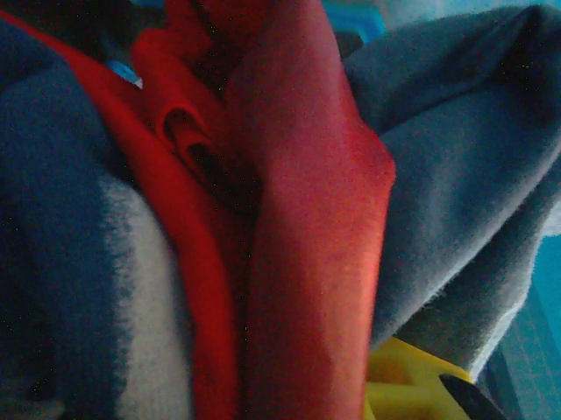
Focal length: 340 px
the point at (547, 350) camera range = 31.0 inches
measured depth of the point at (514, 381) = 31.7 inches
front-most of the point at (121, 48), the point at (526, 383) = the point at (121, 48)
